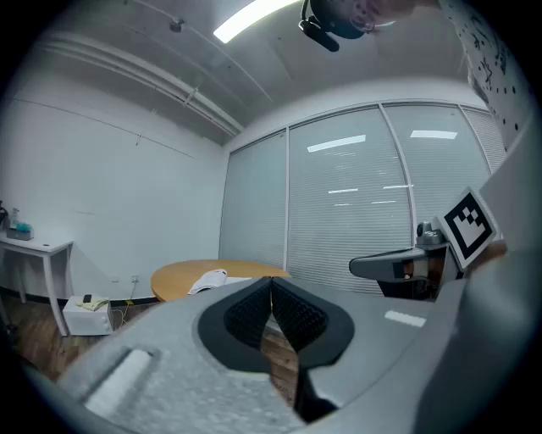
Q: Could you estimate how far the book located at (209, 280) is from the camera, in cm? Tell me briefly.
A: 60.5 centimetres.
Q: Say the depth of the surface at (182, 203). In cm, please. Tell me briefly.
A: Maybe 164.0 centimetres.
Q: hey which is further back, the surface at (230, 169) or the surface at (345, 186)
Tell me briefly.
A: The more distant is the surface at (230, 169).
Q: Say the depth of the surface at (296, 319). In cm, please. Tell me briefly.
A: Roughly 6.8 centimetres.
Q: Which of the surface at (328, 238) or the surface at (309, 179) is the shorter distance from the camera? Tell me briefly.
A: The surface at (328, 238), it seems.
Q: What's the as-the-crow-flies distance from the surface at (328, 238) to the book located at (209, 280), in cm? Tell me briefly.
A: About 95.3 centimetres apart.
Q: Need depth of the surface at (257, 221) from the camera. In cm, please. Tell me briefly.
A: It's 151.3 centimetres away.
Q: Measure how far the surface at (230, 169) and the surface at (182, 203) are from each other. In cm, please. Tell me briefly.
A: They're about 94.0 centimetres apart.
